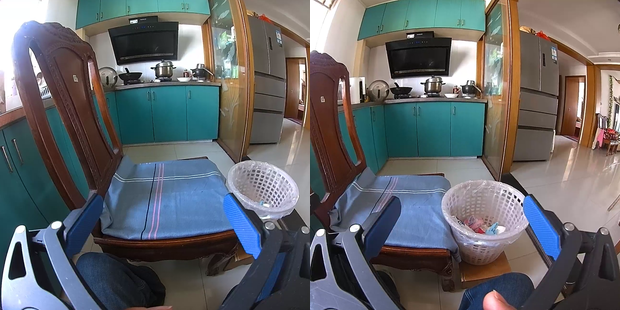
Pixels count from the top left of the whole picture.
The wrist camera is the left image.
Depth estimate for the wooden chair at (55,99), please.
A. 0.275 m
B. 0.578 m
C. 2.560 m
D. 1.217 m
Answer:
A
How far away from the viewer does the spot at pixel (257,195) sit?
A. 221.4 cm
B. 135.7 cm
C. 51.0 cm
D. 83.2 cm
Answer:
C
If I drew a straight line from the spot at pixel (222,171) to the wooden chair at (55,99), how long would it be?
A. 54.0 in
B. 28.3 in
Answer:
A
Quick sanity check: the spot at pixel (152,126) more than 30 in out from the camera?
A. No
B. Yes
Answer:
B
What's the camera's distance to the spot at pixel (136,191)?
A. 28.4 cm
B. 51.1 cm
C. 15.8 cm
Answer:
B
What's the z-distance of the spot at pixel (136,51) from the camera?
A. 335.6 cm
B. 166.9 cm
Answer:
B
